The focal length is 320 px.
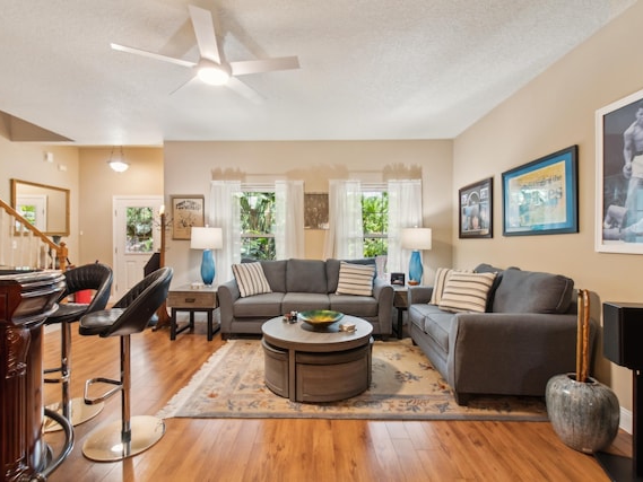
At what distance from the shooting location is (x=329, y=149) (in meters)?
4.66

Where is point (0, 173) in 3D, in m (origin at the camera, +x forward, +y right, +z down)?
(4.56, -4.73, -1.00)

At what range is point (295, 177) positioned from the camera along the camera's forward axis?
15.3ft

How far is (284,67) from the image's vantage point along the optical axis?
2221 millimetres

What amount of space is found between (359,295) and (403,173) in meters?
1.94

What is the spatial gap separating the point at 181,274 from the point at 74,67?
281cm

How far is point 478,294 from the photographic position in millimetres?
2956

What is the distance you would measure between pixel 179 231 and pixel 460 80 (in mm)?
3989

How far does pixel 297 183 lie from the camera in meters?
4.61

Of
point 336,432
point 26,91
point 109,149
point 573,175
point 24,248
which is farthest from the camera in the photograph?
point 109,149

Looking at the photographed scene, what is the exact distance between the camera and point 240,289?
3.89 meters

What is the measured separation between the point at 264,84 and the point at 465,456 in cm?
317

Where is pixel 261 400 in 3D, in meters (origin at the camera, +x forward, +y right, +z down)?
(2.37, -0.45, 1.19)

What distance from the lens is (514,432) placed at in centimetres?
203

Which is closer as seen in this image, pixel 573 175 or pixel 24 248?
pixel 573 175

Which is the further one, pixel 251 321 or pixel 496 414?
pixel 251 321

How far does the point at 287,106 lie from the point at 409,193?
7.07ft

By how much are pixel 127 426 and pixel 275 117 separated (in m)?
3.24

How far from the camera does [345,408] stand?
227cm

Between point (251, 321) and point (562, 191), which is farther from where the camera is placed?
point (251, 321)

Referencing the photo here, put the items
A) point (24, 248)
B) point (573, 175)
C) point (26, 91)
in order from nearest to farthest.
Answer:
point (573, 175) → point (26, 91) → point (24, 248)

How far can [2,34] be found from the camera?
2167 mm

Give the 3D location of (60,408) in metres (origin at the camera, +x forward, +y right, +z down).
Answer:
(2.18, -1.83, 1.17)
